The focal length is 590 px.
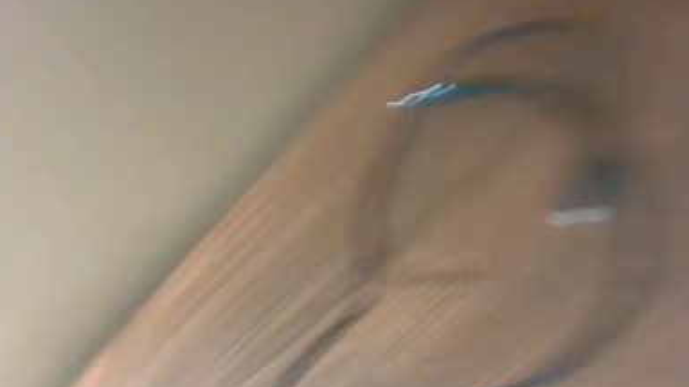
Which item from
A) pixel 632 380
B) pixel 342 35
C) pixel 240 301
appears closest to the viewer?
pixel 632 380

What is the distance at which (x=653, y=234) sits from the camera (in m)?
0.310

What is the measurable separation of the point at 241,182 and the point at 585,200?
240 mm

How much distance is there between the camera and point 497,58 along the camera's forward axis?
1.270 ft

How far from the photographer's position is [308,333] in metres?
0.376

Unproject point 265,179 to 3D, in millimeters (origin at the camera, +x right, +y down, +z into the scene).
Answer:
(-61, -11, 440)

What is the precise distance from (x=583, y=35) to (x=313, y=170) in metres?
0.186

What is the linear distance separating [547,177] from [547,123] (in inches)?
1.32

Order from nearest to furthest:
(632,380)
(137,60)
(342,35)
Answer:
(632,380) < (137,60) < (342,35)

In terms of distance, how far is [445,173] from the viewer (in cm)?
37.4

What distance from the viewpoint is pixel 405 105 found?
1.332 feet

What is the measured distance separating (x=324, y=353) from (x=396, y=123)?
0.525 feet

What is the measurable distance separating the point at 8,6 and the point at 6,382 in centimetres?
29.8

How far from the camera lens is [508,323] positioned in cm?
32.4

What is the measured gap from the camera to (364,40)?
0.444 meters

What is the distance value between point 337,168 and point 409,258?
0.287ft

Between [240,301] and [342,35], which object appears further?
[342,35]

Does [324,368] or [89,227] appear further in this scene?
[89,227]

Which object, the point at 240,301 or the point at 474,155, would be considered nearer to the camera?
the point at 474,155

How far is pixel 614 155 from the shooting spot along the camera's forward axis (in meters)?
0.333

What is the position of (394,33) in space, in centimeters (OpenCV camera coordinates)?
(3.4, -11.4, 43.2)

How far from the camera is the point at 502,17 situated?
1.301ft

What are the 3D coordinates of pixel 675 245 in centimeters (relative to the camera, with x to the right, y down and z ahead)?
(15.9, 2.6, 30.4)
